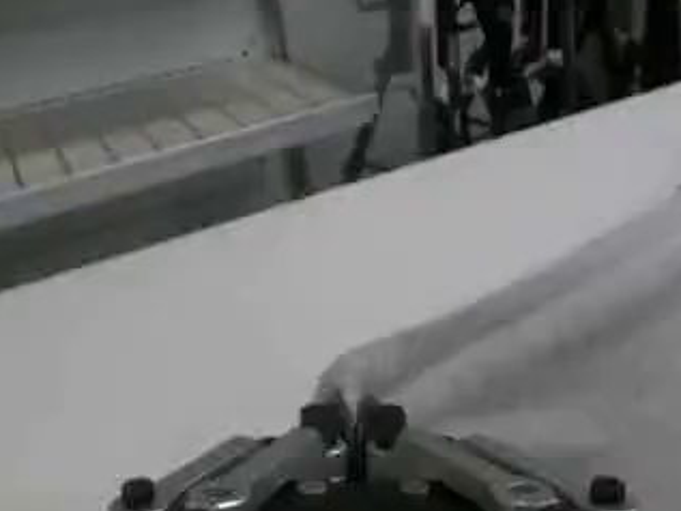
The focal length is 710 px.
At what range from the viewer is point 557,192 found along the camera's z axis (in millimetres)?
534

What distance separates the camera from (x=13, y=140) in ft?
3.29

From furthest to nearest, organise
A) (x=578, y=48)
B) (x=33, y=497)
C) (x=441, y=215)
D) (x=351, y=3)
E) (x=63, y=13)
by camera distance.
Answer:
(x=578, y=48) → (x=351, y=3) → (x=63, y=13) → (x=441, y=215) → (x=33, y=497)

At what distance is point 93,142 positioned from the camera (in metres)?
0.96

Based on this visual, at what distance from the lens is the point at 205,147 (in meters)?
0.91

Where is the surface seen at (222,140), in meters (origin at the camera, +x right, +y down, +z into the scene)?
(-0.155, -0.150, 0.918)

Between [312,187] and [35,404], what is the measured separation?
42.99 inches

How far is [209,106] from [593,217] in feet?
2.31

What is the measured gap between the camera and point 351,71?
1377 millimetres

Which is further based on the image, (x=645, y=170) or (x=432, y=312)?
(x=645, y=170)

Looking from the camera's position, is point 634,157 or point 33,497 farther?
point 634,157

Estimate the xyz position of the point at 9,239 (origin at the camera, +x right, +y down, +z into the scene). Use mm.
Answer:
(-548, -27, 1145)

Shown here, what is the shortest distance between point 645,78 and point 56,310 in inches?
55.99

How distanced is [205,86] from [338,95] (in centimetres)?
25.1

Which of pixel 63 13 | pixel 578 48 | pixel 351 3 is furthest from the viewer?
pixel 578 48

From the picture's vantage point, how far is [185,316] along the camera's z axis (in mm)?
434

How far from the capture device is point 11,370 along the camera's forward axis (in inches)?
15.78

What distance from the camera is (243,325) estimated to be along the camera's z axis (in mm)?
419

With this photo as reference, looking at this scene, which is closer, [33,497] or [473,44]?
[33,497]

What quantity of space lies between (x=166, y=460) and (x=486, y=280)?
0.717 feet

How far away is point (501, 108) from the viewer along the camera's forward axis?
1165mm

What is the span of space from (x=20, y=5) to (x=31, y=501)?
96.3 centimetres

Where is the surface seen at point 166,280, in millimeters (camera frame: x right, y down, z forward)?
(-118, 17, 475)
